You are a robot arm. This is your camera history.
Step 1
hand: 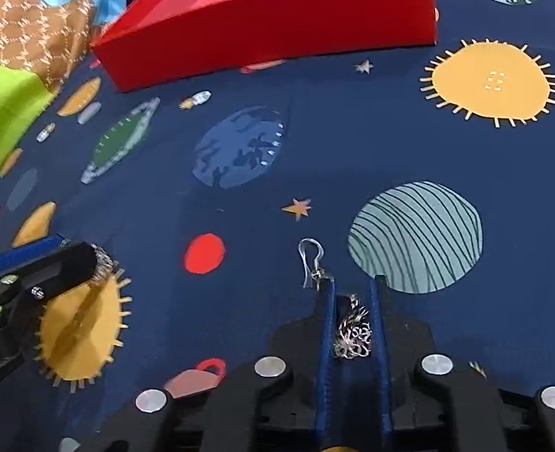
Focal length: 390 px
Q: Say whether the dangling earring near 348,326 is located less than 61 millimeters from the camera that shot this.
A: no
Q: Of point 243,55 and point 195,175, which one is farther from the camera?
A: point 243,55
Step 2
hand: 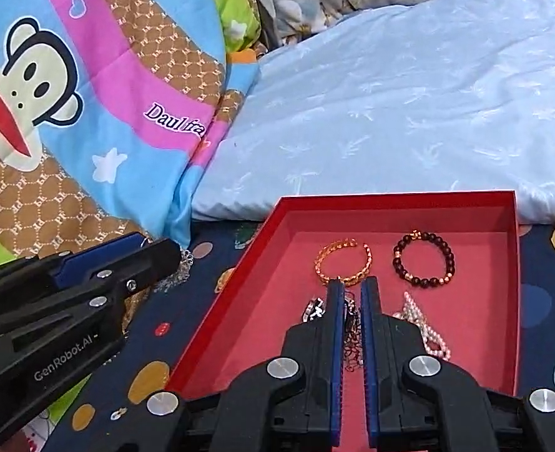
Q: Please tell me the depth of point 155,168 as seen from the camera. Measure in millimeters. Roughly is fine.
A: 527 millimeters
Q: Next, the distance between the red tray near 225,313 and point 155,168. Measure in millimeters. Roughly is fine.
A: 275 millimeters
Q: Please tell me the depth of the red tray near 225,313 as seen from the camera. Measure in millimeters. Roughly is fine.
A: 338 millimeters
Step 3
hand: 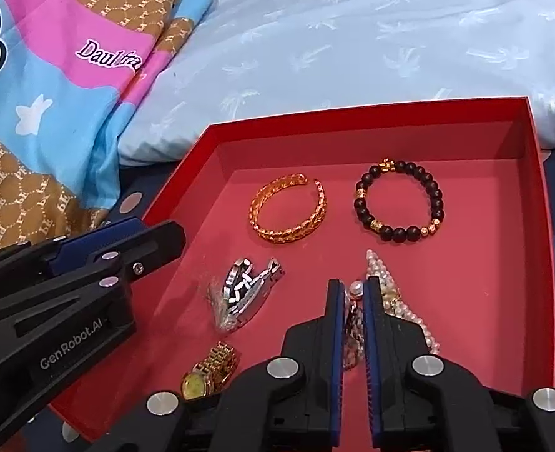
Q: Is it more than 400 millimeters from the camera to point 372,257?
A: no
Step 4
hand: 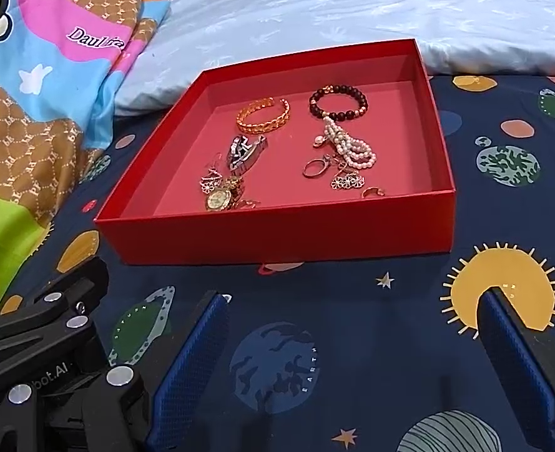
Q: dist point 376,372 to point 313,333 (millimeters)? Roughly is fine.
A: 43 millimeters
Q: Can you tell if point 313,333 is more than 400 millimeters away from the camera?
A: no
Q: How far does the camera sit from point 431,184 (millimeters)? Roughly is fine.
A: 260 millimeters
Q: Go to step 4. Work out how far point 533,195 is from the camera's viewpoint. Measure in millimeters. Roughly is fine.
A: 224 millimeters
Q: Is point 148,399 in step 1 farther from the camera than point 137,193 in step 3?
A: no
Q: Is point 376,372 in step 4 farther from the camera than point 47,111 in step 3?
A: no
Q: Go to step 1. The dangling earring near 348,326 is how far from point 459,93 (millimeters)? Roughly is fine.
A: 122 millimeters
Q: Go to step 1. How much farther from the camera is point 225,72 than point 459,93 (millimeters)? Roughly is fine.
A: 75 millimeters
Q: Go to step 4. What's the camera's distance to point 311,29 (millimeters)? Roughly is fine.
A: 465 millimeters
